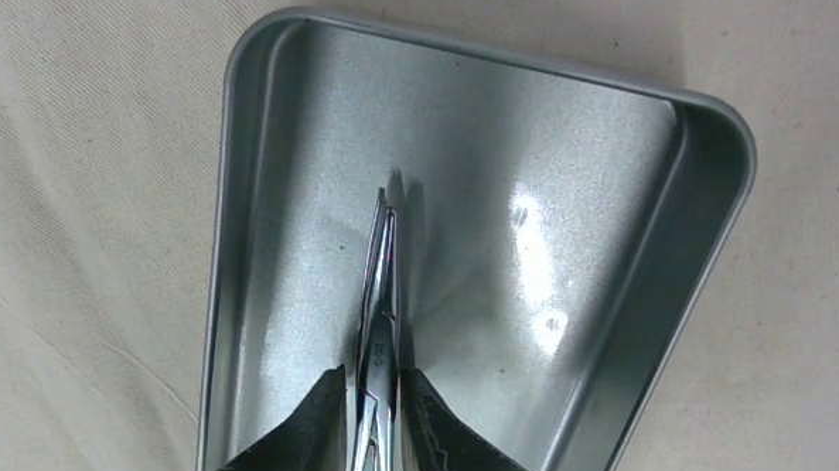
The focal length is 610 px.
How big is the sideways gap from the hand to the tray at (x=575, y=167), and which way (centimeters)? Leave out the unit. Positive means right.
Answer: 4.2
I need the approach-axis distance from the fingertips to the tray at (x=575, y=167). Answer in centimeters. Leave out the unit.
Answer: 2.2
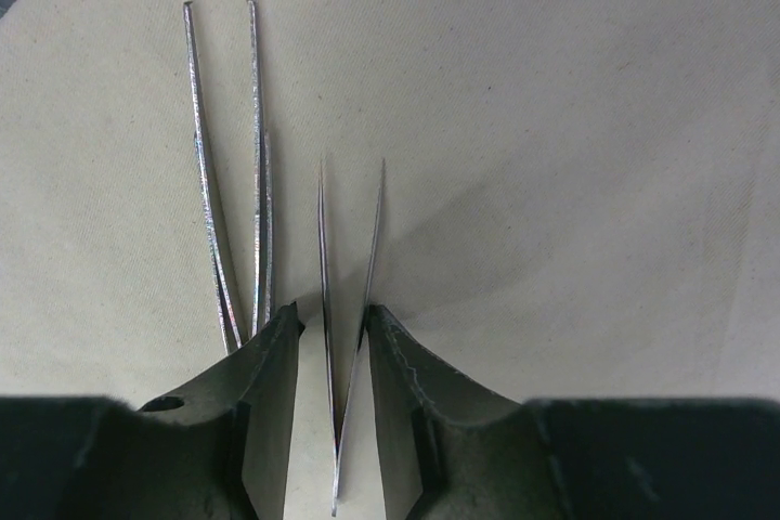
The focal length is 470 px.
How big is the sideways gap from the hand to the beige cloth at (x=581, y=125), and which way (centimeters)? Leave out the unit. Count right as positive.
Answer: 6.6
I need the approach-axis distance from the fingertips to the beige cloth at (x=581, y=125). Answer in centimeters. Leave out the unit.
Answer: 2.5
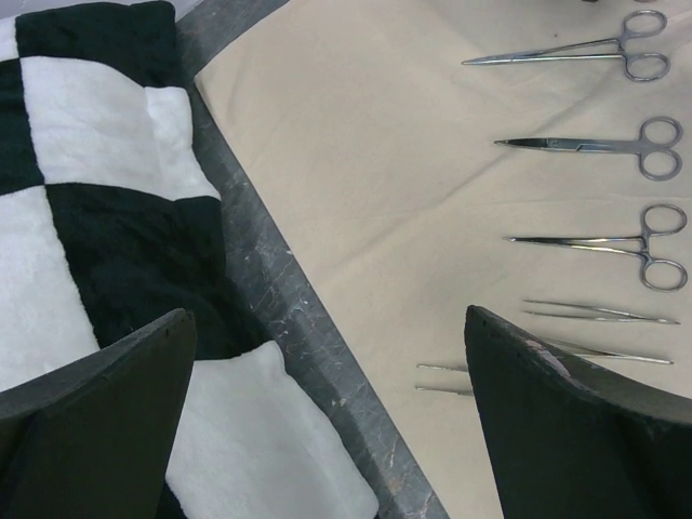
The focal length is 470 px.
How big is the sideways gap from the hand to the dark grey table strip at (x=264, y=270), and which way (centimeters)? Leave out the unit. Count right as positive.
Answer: -6.2
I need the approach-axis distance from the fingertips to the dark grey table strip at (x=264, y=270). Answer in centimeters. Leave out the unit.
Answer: 19.1
